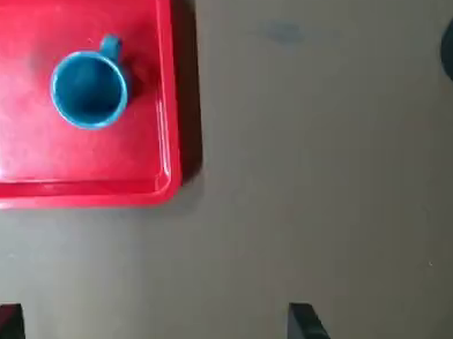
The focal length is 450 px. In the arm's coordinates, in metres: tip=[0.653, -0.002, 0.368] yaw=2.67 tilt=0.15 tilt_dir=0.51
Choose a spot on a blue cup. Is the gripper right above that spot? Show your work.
Blue cup: pixel (88, 85)
Where the gripper would land: (205, 122)
Error right in the image ≈ -0.127 m
Error up in the image ≈ 0.043 m
Image right, in the arm's axes = (cos(yaw), sin(yaw)) = (cos(2.67), sin(2.67)) = (-0.891, 0.454)
Image up, in the arm's axes = (-sin(yaw), cos(yaw)) = (-0.454, -0.891)
Move = error right * image right + error up * image up = -0.127 * (-0.891, 0.454) + 0.043 * (-0.454, -0.891) = (0.094, -0.096) m
New position = tip + move = (0.653, -0.002) + (0.094, -0.096) = (0.747, -0.098) m
Length of the move = sqrt(0.094^2 + (-0.096)^2) = 0.134 m
Lined up (within 0.02 m)? 0.134 >= 0.02, so no
